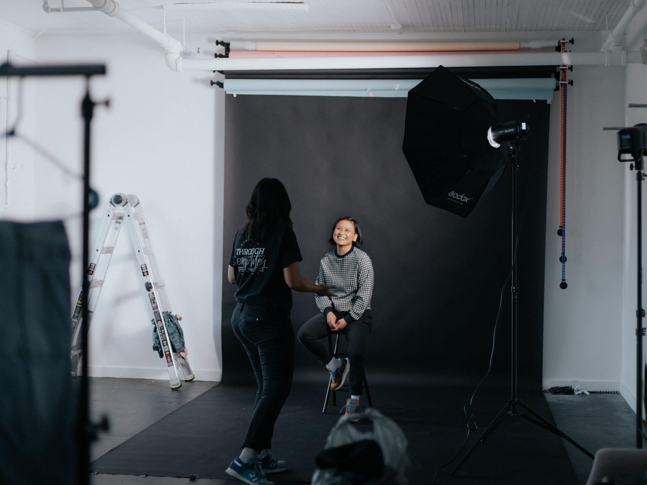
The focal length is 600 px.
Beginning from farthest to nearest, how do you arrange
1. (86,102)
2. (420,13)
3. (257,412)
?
(420,13), (257,412), (86,102)

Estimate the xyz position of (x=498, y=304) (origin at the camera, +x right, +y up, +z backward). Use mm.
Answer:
(1314, -469, -4475)

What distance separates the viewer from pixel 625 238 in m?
4.34

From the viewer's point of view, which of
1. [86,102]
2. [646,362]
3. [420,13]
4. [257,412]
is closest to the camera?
[86,102]

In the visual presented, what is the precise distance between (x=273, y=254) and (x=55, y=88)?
8.63 ft

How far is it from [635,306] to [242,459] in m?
2.98

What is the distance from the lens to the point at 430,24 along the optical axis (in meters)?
4.45

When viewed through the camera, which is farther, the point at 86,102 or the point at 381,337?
the point at 381,337

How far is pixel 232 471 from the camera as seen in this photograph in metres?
2.65

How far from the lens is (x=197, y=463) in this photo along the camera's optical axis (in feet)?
9.67

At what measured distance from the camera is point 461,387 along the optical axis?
14.8 feet

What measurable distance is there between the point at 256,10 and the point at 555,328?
10.5ft

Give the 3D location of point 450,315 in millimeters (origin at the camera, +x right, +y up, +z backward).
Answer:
(971, -557, -4571)

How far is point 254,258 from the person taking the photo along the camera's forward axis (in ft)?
8.60

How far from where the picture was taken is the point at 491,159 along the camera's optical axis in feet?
9.09

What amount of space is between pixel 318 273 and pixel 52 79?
335 cm

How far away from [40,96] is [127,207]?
137 cm

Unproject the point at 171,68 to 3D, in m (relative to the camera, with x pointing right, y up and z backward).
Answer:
(-1.14, 1.30, -4.48)

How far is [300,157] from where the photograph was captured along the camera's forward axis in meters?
4.69

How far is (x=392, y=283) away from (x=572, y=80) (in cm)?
201

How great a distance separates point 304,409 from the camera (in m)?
3.94

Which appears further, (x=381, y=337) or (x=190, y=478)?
(x=381, y=337)

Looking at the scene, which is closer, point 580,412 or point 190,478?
point 190,478
